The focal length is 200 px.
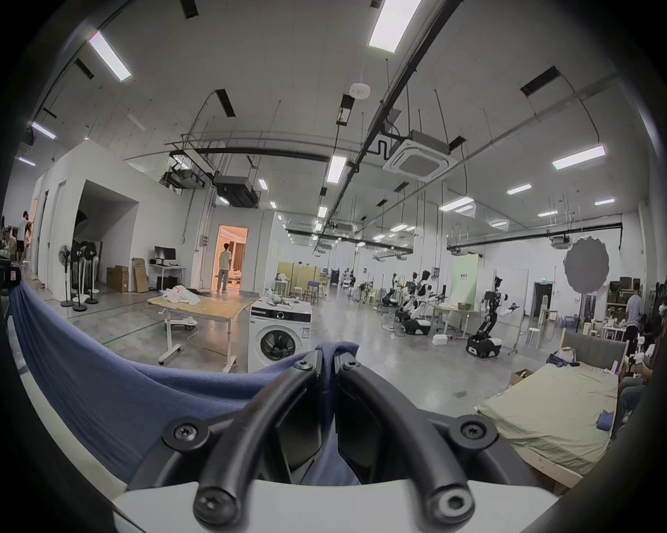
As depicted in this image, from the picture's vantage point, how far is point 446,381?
205.7cm

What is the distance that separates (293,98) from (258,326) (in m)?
5.181

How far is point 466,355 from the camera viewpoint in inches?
114.98

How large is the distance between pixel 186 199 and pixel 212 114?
297.4cm

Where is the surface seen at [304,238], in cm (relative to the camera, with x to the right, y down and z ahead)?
(-126.0, -121.4, 826.7)

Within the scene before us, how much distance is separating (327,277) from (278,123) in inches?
238.79

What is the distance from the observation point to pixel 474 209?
7.352 metres

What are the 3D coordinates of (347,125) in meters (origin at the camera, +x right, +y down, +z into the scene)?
(0.375, -3.960, 4.614)

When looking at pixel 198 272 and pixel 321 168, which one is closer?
pixel 198 272

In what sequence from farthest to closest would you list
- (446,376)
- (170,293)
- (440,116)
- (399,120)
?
1. (399,120)
2. (440,116)
3. (446,376)
4. (170,293)

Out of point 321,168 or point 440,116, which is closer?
point 440,116

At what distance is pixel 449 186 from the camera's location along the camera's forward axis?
6.719 m

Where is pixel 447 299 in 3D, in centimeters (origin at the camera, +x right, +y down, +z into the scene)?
(360.3, 103.9, 552.2)

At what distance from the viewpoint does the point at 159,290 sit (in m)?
4.111

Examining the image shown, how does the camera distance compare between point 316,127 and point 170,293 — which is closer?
point 170,293

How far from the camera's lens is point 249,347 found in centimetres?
171.9

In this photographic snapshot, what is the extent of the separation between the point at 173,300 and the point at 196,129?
20.848 feet

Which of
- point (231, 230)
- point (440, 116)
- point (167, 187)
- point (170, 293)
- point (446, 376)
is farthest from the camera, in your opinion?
point (231, 230)

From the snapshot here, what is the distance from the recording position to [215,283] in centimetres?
641.4

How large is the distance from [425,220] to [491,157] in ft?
10.945

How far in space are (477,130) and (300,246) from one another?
24.656 ft

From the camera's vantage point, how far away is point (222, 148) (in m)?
3.654

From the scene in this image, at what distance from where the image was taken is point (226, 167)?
18.841 feet
